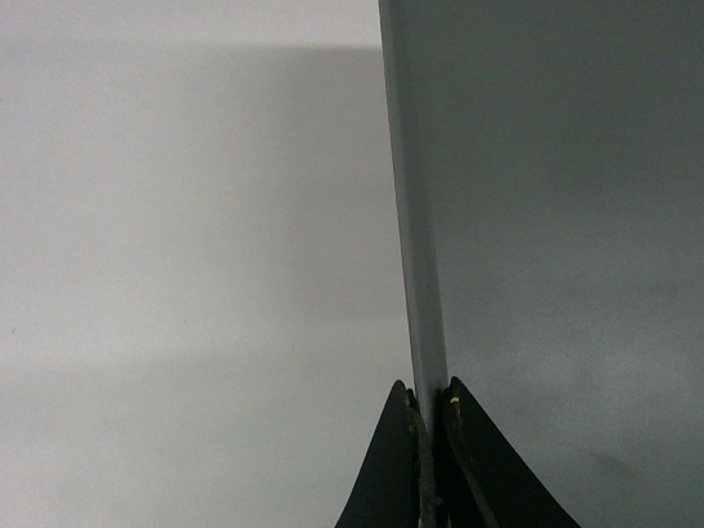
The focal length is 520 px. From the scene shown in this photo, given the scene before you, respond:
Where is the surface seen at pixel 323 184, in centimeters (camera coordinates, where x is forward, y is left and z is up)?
(25.6, 1.4, 3.9)

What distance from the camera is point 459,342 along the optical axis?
0.108m

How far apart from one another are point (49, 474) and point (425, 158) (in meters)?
0.188

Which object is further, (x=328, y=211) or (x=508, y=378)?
(x=328, y=211)

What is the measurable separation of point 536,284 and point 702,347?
3.9 cm

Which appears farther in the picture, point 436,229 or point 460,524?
point 436,229

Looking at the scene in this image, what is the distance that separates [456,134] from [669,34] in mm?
70

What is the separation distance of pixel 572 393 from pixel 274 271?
15.7 centimetres

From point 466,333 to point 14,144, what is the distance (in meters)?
0.247

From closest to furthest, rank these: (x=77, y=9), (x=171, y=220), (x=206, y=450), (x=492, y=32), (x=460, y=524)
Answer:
(x=460, y=524) < (x=492, y=32) < (x=206, y=450) < (x=171, y=220) < (x=77, y=9)

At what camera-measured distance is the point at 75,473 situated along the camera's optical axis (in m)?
0.202

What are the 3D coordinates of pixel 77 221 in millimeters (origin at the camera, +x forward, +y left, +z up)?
(241, 124, 19)

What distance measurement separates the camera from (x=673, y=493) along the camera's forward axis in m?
0.097

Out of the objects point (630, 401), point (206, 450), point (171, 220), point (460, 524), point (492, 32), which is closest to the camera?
point (460, 524)

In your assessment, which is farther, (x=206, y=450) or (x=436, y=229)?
(x=206, y=450)

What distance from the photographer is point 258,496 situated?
0.201m

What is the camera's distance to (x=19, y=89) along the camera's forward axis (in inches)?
10.57

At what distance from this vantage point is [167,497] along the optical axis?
7.87 inches

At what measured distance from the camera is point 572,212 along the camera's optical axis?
0.116 metres

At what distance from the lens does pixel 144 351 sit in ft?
0.720

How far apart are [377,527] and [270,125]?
234mm

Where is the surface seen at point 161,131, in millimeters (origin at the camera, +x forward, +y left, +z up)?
(263, 94, 66)

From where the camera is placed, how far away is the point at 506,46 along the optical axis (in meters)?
0.129
